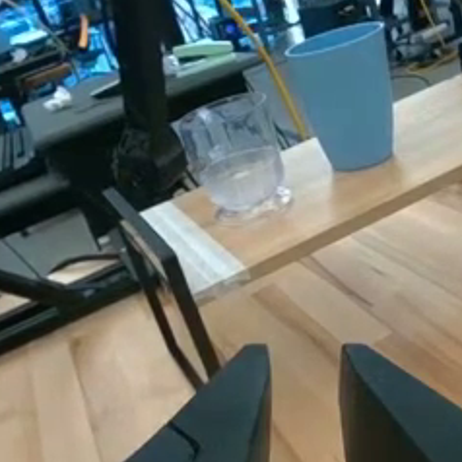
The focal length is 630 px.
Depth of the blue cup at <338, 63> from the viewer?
~0.475 meters

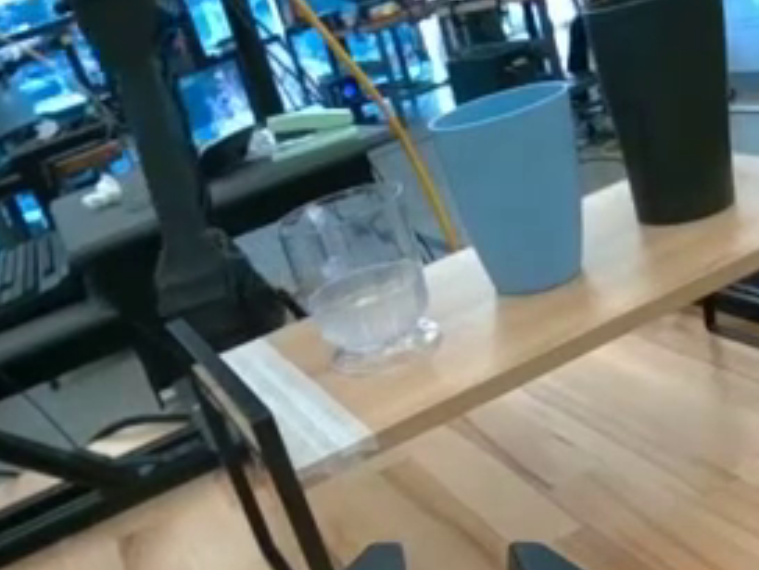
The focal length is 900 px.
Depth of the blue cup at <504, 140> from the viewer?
~0.475 meters

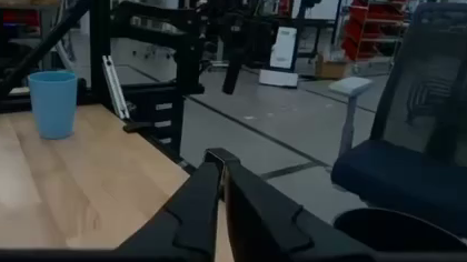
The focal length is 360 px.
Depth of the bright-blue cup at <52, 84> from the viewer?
~0.595 meters

